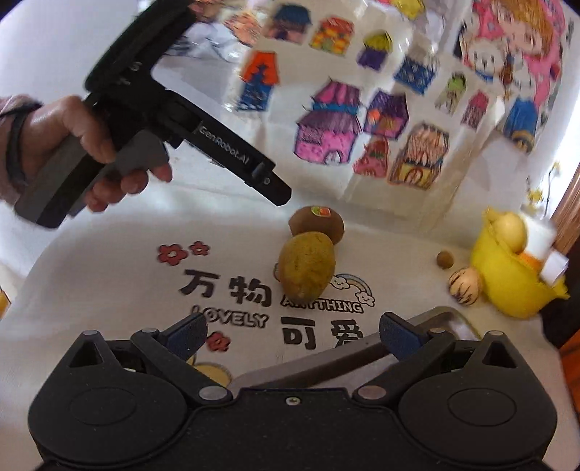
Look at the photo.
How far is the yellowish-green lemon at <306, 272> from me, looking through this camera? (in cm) about 23.3 cm
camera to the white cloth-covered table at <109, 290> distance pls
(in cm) about 19.8 cm
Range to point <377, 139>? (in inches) about 12.5 in
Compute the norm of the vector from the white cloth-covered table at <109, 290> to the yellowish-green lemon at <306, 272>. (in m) about 0.178 m
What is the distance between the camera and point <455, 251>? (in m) about 0.441 m
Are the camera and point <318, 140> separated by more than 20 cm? yes
